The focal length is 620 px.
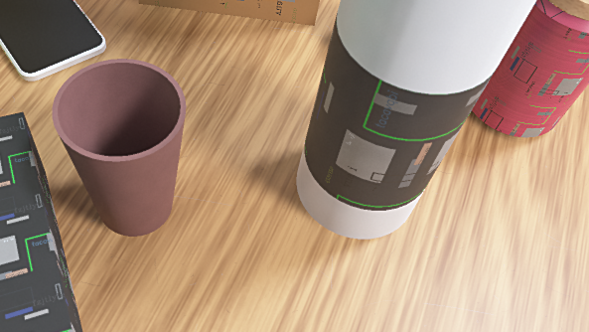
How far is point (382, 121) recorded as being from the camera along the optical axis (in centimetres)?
32.7

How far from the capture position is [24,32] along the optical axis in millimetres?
486

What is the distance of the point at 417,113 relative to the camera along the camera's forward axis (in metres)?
0.32

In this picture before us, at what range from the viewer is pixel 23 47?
47.8 centimetres

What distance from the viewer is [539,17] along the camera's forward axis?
41.4cm

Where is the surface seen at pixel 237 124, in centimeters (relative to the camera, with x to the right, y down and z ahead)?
(-4.4, -3.2, 47.3)

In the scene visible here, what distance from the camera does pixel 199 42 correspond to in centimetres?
51.6

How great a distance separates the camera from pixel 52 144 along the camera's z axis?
0.44 m

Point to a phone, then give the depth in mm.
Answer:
(29, 12), 499 mm

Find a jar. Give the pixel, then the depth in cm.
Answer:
[566,37], 41.1 cm

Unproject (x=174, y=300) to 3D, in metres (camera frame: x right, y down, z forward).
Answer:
(-0.077, 0.086, 0.389)

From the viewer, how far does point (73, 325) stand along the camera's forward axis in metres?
0.32
